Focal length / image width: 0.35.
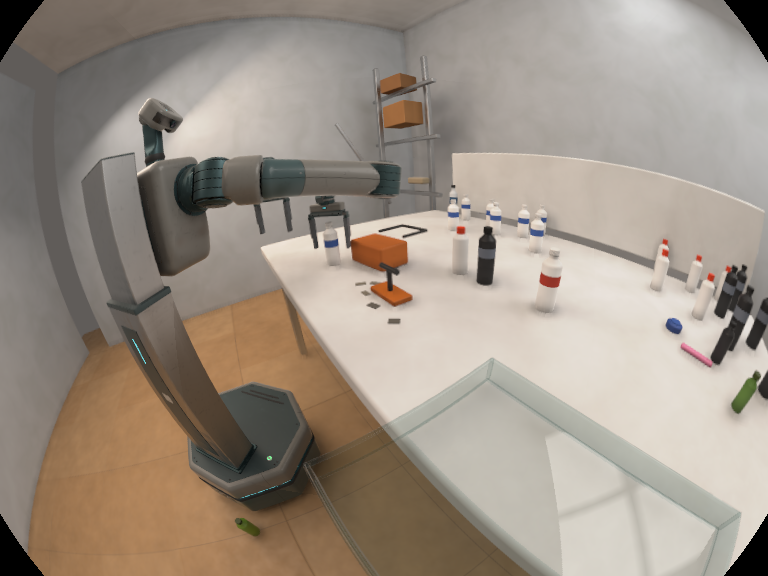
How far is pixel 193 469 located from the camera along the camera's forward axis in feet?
2.22

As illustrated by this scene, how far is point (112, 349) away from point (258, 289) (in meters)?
1.86

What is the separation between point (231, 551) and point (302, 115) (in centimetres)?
320.8

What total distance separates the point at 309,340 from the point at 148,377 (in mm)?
1326

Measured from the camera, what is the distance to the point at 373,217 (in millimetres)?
3063

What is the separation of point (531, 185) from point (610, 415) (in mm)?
1375

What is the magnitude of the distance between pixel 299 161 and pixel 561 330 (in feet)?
2.43

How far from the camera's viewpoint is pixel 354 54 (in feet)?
7.11

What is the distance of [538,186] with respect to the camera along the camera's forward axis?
127.9 cm

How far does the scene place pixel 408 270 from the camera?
0.94 meters

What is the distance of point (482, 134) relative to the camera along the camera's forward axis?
212.5 cm

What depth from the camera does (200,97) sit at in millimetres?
1600

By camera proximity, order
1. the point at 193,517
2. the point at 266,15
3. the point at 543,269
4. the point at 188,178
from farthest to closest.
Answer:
the point at 266,15, the point at 193,517, the point at 543,269, the point at 188,178

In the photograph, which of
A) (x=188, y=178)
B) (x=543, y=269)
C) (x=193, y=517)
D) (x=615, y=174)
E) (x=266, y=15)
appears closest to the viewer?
(x=188, y=178)

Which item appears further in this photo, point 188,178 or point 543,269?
point 543,269

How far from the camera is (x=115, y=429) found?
3.079 ft

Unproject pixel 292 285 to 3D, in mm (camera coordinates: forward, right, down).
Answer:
(898, -319, -9)

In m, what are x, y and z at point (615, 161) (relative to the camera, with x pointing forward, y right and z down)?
(1.224, 1.610, -0.880)

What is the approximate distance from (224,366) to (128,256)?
1468 millimetres

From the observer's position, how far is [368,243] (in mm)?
966

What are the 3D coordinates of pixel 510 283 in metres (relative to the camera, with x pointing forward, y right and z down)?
(0.795, 0.405, -0.014)

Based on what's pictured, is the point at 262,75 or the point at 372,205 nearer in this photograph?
the point at 262,75

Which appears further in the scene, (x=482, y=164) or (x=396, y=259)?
(x=482, y=164)
